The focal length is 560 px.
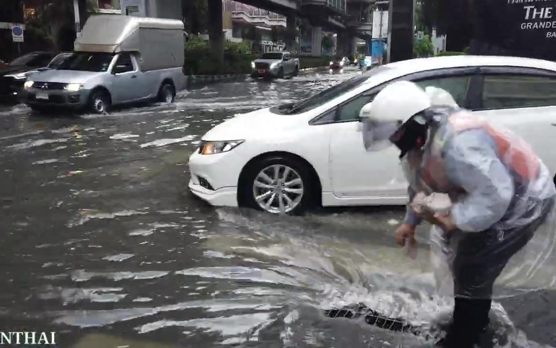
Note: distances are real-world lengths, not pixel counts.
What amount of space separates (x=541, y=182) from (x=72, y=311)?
3.01 meters

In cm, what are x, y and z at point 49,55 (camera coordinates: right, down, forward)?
(-778, -404, 1902)

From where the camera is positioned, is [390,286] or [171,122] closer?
[390,286]

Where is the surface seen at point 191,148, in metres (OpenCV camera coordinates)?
(-1.49, -0.44, 9.65)

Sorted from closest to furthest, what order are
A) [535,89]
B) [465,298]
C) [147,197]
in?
1. [465,298]
2. [535,89]
3. [147,197]

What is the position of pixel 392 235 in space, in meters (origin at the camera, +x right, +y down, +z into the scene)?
(1.08, 0.58, 5.26)

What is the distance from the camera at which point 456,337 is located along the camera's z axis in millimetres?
3135

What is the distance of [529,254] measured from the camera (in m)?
2.85

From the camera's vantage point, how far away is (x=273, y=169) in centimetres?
559

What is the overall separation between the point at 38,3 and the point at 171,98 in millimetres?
22316

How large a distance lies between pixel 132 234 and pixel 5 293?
142 cm

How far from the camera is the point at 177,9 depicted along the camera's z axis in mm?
29239

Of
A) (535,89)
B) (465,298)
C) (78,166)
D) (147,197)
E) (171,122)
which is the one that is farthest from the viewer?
(171,122)

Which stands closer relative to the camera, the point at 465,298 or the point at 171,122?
the point at 465,298

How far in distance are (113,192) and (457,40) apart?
28300 millimetres

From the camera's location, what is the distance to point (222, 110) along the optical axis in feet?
52.9

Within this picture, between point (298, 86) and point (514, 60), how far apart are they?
22598 mm

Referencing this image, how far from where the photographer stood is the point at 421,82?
5513mm

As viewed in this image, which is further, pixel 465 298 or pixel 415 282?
pixel 415 282

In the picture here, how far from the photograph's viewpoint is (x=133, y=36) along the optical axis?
15.6 m

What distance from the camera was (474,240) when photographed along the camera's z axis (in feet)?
8.67

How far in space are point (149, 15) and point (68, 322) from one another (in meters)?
25.6

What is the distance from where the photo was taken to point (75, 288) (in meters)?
4.14
